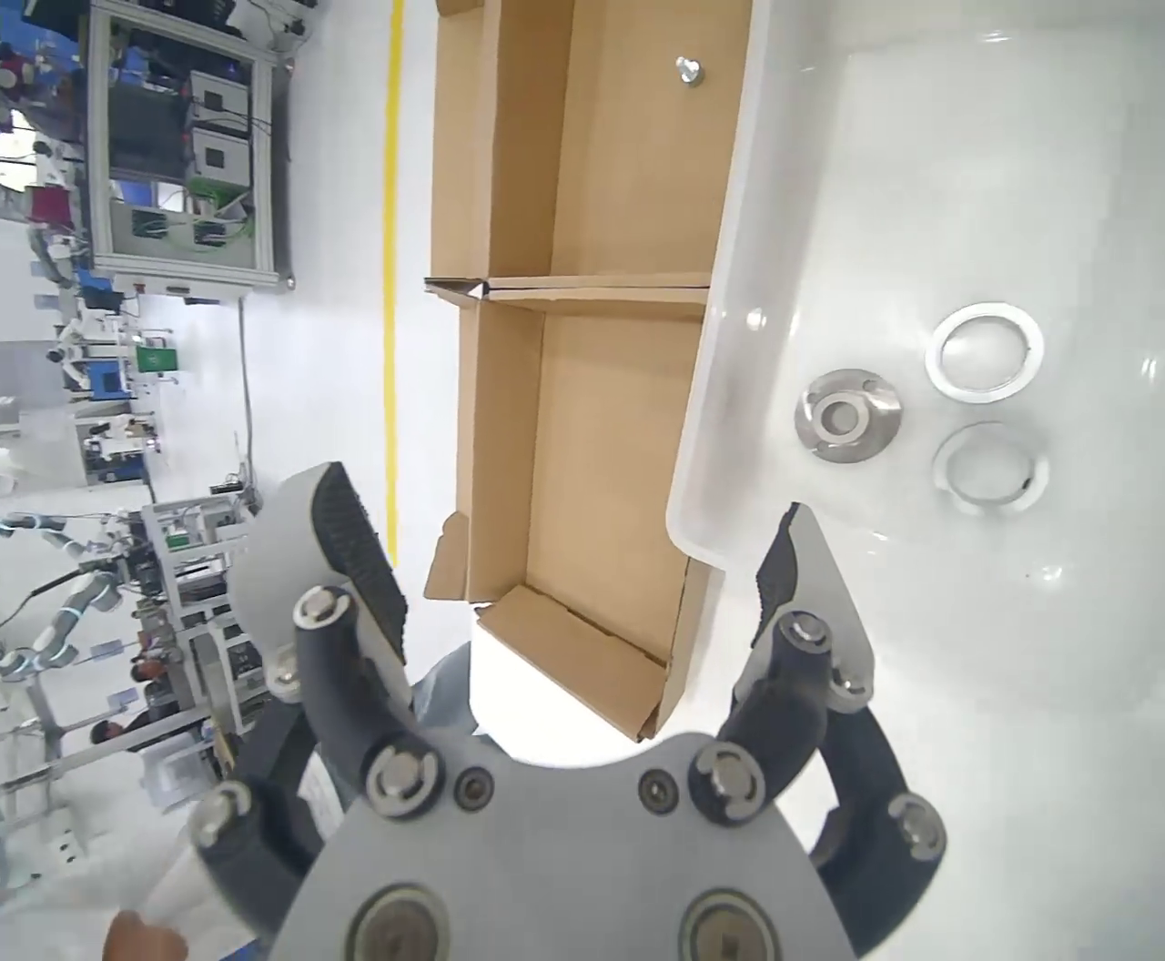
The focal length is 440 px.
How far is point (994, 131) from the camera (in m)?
0.189
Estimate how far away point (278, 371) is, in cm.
285.4
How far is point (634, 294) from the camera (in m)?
0.266
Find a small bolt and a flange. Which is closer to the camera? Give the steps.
Small bolt: pixel (688, 69), depth ≈ 27.0 cm
Flange: pixel (846, 416), depth ≈ 24.4 cm
Compare the depths: 24.4 < 27.0
Closer: flange
